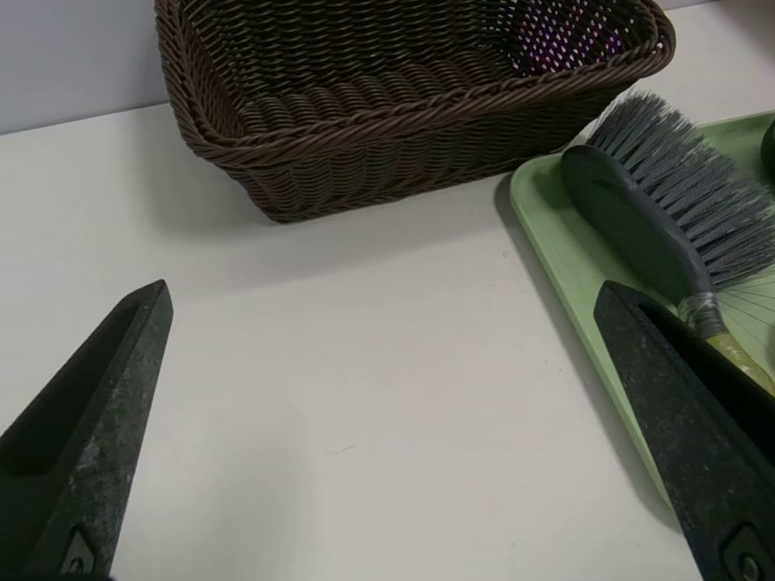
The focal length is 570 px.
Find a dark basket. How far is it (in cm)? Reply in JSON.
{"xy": [484, 89], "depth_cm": 31.4}
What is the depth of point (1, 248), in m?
0.415
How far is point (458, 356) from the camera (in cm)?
33.7
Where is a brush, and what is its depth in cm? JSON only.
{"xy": [676, 208], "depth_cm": 32.5}
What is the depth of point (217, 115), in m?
0.381
